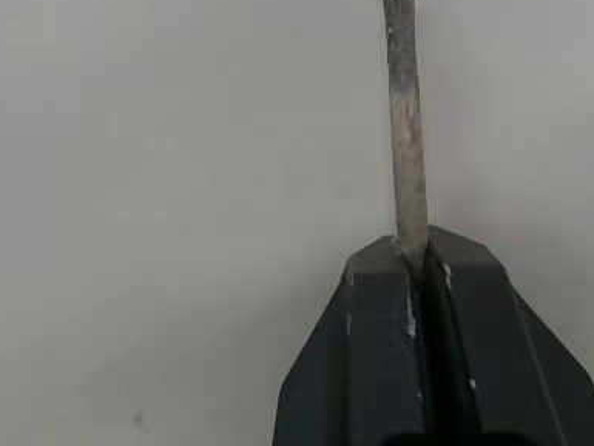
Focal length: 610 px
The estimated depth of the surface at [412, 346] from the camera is 2.6 inches.
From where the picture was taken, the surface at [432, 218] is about 4.0 inches away.
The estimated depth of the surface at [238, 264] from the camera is 4.1 inches.
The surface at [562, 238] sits 4.0 inches from the camera.
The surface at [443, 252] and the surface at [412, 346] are 0.8 inches apart.
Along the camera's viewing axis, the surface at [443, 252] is 3.2 inches out.
